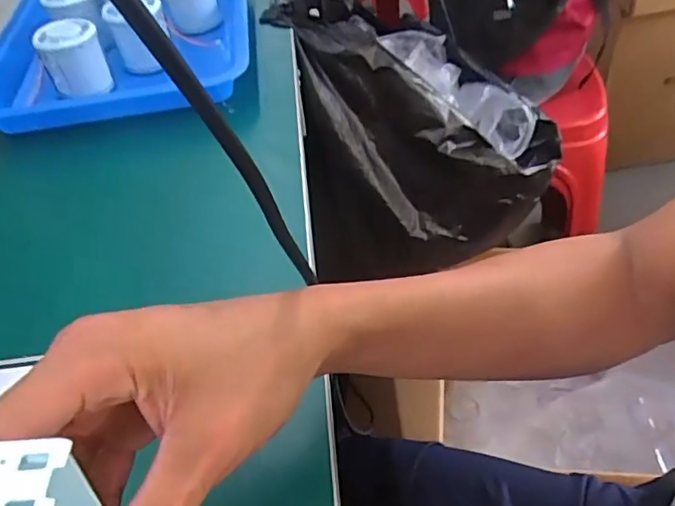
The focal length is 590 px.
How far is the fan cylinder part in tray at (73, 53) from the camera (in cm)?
56.3
